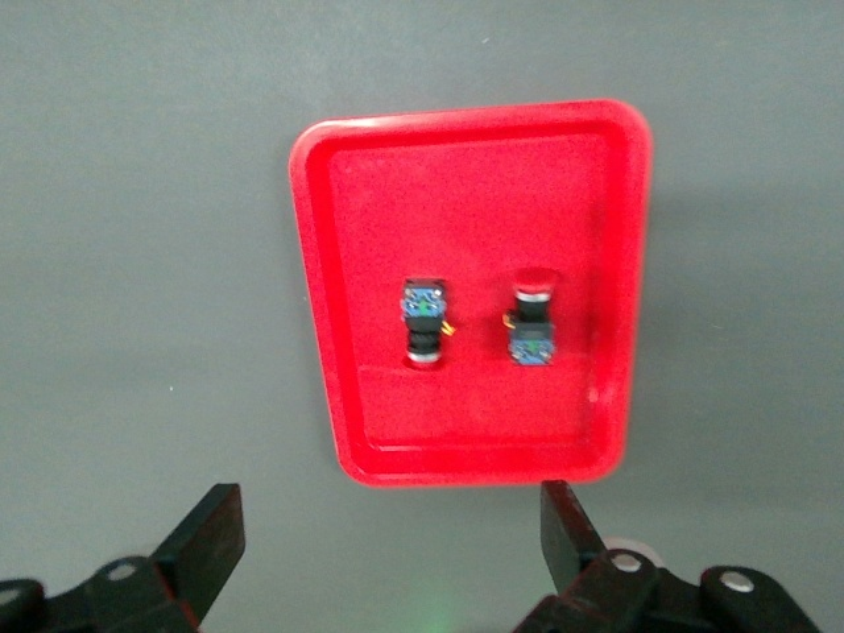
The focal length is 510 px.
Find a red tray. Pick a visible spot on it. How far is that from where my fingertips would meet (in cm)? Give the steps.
Where the fingertips would meet: pixel (393, 515), depth ≈ 16.4 cm
Red tray: pixel (464, 198), depth ≈ 41.4 cm
Forward = object depth - fingertip depth = 41.4 - 16.4 = 25.0 cm
Right of the fingertips ≈ 4.2 cm
Down from the fingertips ≈ -16.2 cm
Distance = √(forward² + right² + down²) = √(25.0² + 4.2² + (-16.2)²) = 30.1 cm
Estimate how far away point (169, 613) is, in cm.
8.7
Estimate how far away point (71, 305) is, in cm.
46.9
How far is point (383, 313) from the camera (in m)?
0.457
